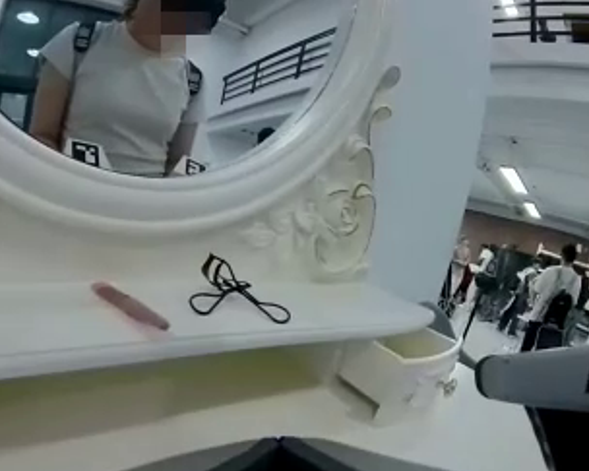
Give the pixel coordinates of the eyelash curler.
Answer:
(235, 289)

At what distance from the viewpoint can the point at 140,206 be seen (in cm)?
22.7

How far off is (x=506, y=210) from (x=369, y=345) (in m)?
4.565

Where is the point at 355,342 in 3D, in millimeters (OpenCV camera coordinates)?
(65, 110, 288)

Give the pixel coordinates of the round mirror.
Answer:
[152,0]

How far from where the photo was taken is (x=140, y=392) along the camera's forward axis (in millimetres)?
216

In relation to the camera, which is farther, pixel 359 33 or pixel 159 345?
pixel 359 33

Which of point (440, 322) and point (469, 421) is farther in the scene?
point (440, 322)

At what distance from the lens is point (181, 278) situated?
0.260m

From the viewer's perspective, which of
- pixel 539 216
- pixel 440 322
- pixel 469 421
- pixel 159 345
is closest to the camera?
pixel 159 345

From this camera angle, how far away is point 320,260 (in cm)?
38.9

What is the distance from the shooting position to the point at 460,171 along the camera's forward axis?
713 millimetres

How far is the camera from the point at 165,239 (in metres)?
0.249

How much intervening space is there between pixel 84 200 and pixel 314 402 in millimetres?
278

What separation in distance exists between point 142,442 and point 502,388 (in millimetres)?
236

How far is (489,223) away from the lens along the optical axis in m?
3.900

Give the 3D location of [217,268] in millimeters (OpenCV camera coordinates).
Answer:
(-71, 29, 264)

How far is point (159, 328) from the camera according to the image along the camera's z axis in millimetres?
160

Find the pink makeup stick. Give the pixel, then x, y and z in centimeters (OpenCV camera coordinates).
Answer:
(132,305), at (-11.1, 4.5, 18.0)

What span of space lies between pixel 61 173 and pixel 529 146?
4095 mm
